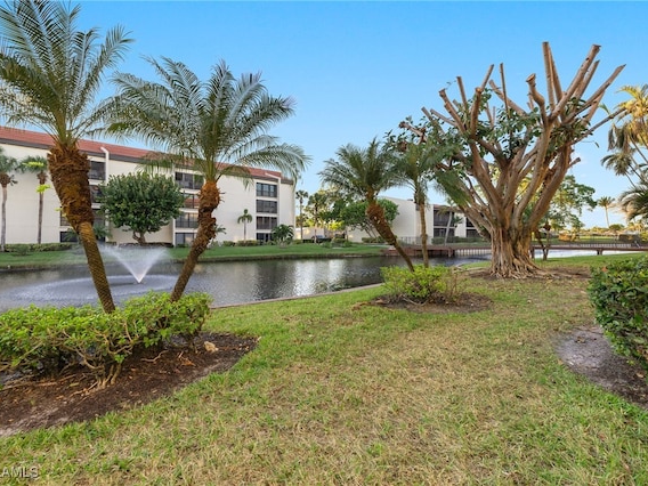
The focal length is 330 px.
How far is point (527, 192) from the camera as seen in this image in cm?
1095

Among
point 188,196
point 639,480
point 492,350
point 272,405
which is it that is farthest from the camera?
point 188,196

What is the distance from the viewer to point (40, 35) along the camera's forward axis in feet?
15.0

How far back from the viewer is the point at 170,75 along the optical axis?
5.90 metres

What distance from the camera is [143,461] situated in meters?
2.37

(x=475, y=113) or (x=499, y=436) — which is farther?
(x=475, y=113)

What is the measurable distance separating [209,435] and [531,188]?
458 inches

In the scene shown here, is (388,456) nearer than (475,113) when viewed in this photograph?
Yes

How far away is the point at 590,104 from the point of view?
9.91 metres

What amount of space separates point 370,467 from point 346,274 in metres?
17.0

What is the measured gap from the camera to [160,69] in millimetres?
5887

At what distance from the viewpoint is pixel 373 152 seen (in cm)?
1060

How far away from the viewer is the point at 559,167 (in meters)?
11.0

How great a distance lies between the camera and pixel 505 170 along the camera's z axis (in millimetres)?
11607

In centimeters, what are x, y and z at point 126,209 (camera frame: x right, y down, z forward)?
(-1819, -309, 3040)

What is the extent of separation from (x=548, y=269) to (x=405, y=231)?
41.6m

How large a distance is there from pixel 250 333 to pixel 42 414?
2763 millimetres

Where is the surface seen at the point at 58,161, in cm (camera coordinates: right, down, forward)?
(-388, -119, 484)

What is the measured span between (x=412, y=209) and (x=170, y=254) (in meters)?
37.9

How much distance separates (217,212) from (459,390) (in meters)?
42.9

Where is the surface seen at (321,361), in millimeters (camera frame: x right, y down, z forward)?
(-34, 1490, 4160)

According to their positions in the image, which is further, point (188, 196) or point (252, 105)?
point (188, 196)

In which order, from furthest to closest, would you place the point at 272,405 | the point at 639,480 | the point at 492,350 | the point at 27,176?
1. the point at 27,176
2. the point at 492,350
3. the point at 272,405
4. the point at 639,480
